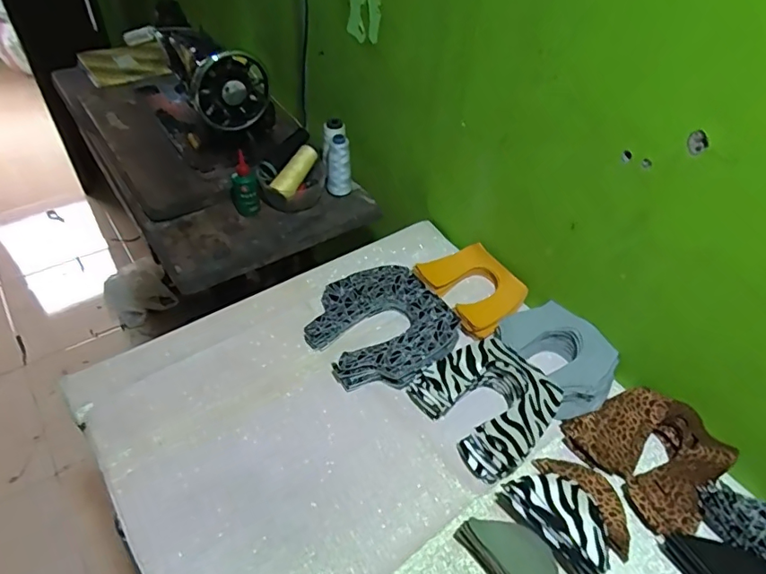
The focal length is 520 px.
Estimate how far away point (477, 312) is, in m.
0.789
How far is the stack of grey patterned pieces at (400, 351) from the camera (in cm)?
75.0
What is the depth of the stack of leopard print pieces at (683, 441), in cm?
61.8
